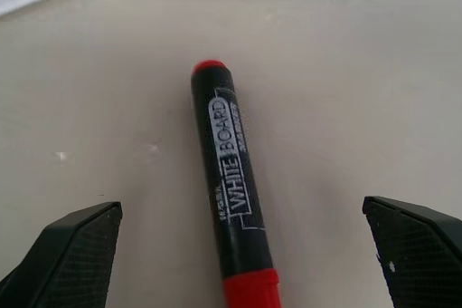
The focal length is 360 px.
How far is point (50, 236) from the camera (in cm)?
7.0
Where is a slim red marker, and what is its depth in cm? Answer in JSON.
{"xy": [249, 272], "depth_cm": 11.6}
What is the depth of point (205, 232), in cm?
14.1
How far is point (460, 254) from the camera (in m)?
0.065
